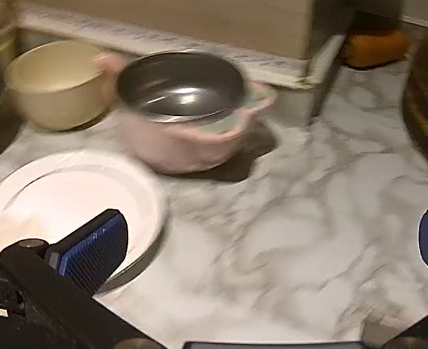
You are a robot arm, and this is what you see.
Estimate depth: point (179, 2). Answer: approx. 46.3 centimetres
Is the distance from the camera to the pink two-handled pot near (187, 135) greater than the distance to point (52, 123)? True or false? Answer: false
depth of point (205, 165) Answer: approx. 40.7 centimetres
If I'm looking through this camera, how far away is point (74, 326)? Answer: approx. 7.1 centimetres
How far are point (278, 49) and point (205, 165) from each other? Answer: approx. 14.2 centimetres
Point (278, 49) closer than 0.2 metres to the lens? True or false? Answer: false
